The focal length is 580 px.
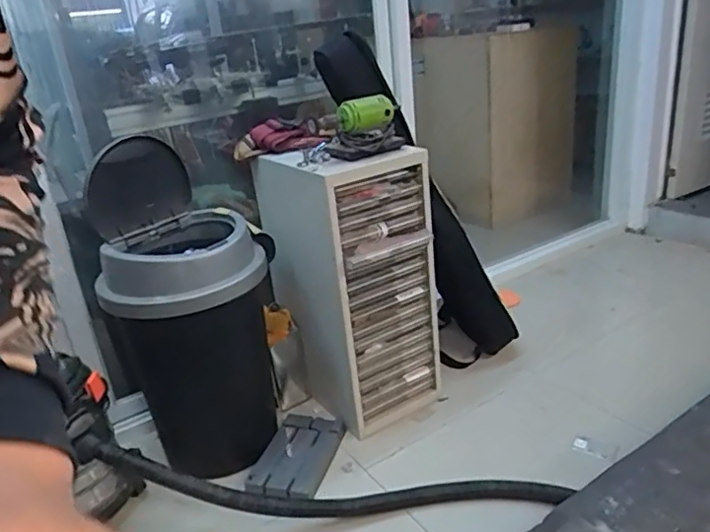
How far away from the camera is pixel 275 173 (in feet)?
4.650

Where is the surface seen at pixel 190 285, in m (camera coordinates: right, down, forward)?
(-0.346, 0.041, 1.221)

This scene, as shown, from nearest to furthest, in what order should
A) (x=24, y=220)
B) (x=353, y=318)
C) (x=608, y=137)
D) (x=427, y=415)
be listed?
(x=24, y=220) < (x=353, y=318) < (x=427, y=415) < (x=608, y=137)

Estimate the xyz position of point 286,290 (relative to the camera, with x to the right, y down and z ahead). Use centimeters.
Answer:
(-18.6, 6.6, 157.7)

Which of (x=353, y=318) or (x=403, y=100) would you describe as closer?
(x=353, y=318)

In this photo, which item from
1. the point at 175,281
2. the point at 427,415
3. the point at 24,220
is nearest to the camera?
the point at 24,220

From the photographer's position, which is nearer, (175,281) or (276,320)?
(175,281)

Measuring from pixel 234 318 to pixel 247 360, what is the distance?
0.112 metres

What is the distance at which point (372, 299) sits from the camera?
1409 mm

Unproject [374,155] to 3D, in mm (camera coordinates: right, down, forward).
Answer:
(45, -260, 1360)

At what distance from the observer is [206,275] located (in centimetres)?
123.6

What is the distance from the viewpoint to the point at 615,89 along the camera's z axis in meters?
2.121

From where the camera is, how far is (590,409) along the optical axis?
1.532 metres

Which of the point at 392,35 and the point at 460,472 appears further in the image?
the point at 392,35

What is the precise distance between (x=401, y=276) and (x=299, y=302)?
29.2 centimetres

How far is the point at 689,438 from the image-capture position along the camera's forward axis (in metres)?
0.335

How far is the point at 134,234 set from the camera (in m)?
1.361

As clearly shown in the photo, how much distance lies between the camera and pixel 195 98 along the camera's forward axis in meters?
1.558

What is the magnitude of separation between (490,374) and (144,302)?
3.340 feet

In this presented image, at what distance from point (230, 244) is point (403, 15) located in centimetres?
84.3

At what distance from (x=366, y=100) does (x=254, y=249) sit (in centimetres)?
43.0

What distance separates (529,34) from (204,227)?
192.0cm

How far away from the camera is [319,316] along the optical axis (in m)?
1.473
